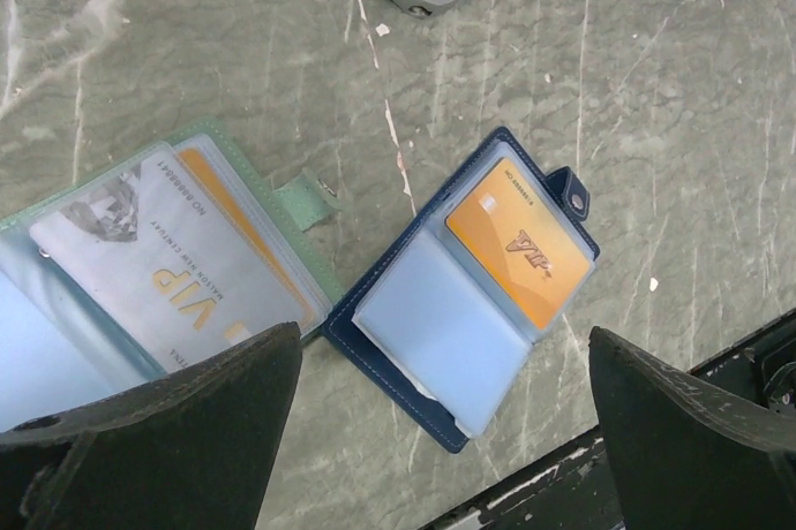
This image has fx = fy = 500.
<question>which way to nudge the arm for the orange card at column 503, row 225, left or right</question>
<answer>Right!</answer>
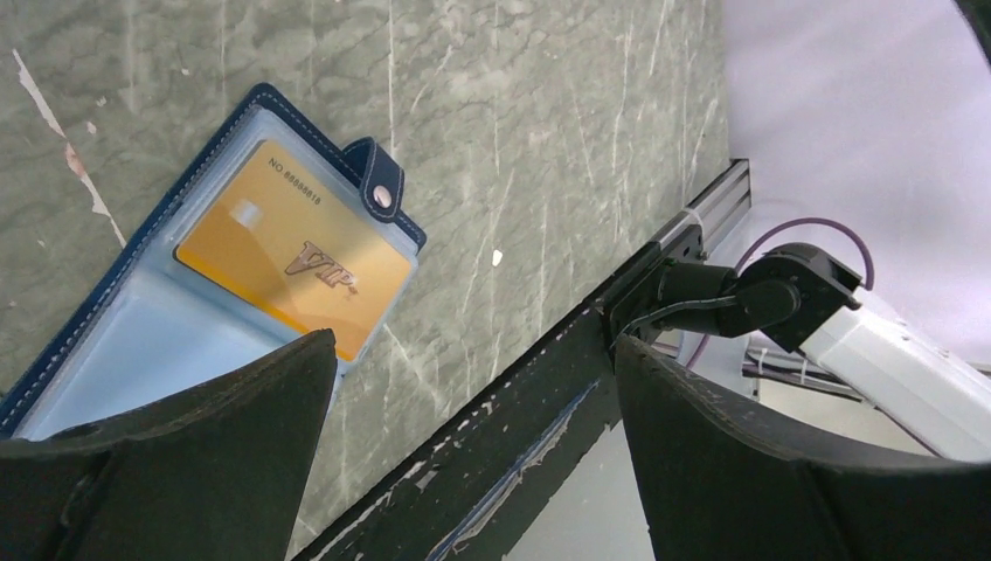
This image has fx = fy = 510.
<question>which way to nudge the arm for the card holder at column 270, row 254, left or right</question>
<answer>Left!</answer>
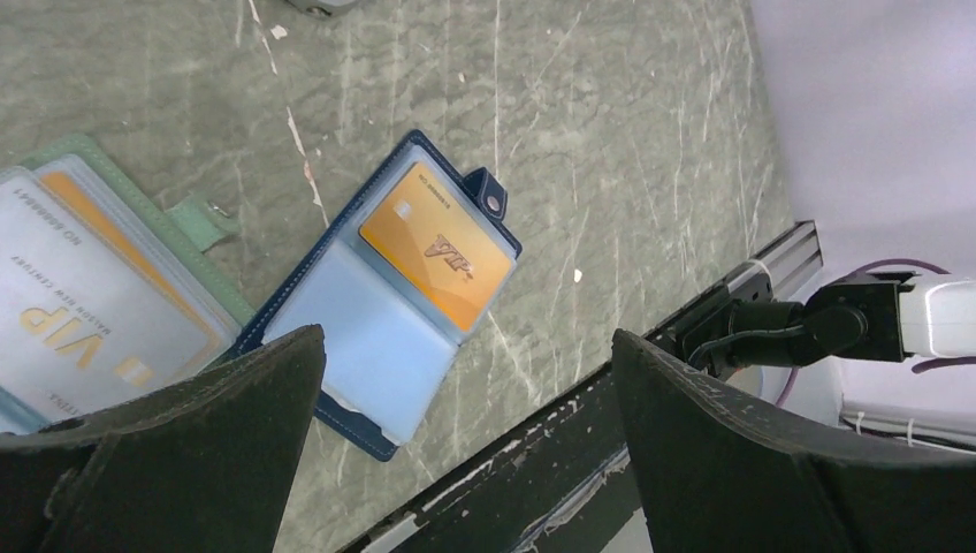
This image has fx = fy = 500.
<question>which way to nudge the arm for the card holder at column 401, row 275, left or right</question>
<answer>Left!</answer>
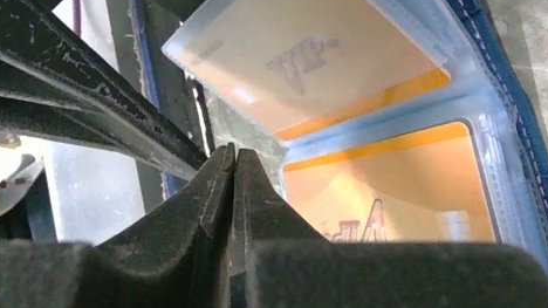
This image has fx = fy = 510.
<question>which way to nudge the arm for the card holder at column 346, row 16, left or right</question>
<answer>Right!</answer>
